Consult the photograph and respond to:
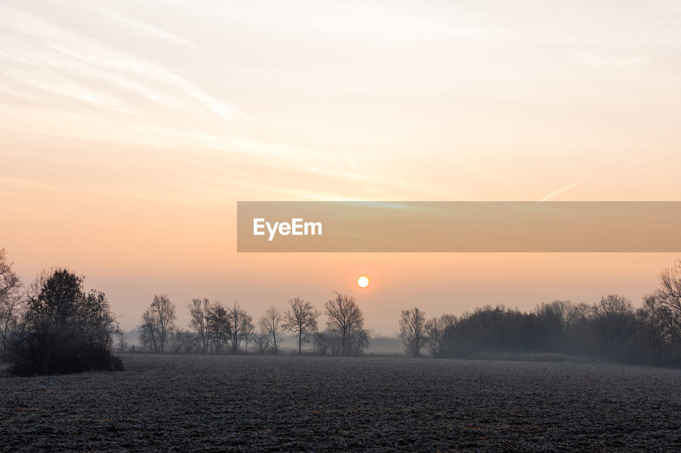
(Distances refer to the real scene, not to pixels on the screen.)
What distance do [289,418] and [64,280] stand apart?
148 ft

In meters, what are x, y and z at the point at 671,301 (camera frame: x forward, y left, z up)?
(76.39, -46.44, -10.47)

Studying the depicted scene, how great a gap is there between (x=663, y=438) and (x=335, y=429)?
37.4ft

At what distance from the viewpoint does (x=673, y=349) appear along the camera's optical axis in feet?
253

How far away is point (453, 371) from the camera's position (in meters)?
54.4

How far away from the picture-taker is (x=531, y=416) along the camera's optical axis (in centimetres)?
2344

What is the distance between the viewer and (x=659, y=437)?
18.9m

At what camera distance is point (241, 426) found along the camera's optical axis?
2050 cm

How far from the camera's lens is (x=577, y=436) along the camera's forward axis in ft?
62.6

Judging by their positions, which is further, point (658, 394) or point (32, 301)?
point (32, 301)

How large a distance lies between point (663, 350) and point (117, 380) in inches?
2971

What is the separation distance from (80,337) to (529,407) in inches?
1499

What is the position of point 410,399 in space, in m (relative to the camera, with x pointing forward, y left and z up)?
(29.15, -3.76, -9.27)

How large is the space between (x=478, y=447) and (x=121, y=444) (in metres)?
11.3

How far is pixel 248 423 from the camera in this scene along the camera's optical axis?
2107cm

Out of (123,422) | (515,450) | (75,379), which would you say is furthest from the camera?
(75,379)

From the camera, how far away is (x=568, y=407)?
26503 mm

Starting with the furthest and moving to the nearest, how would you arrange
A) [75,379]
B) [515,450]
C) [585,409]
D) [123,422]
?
[75,379] → [585,409] → [123,422] → [515,450]

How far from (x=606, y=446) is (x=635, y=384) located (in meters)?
27.1

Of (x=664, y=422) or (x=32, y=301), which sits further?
(x=32, y=301)

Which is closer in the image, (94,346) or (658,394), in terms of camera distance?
(658,394)

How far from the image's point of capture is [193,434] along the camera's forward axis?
18.7 m

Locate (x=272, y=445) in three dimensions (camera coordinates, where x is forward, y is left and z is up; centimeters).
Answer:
(1716, 214, -691)
